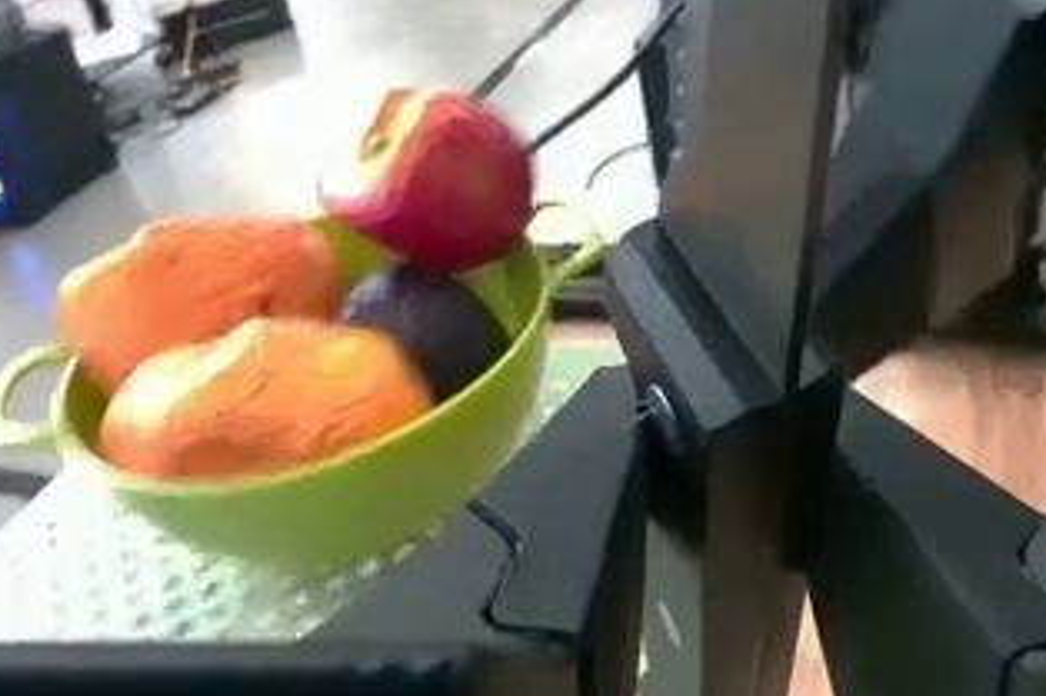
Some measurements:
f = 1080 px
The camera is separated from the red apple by 0.33 m.
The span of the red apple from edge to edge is 0.06 m.
